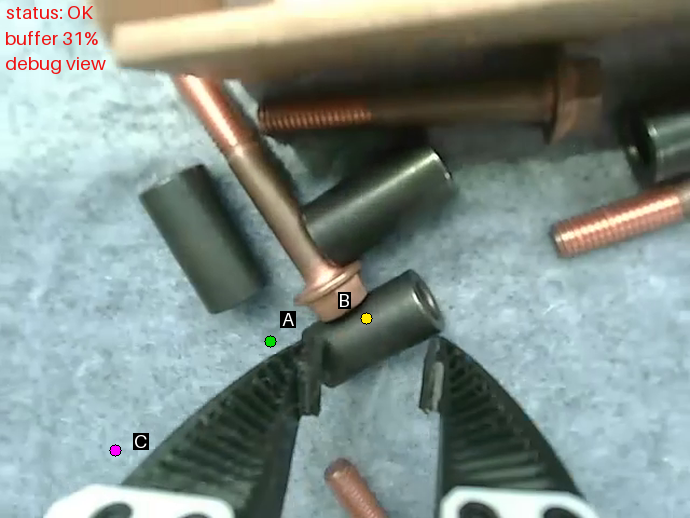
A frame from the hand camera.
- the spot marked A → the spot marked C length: 66 millimeters
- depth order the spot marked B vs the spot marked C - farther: the spot marked C
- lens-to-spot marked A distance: 139 millimeters
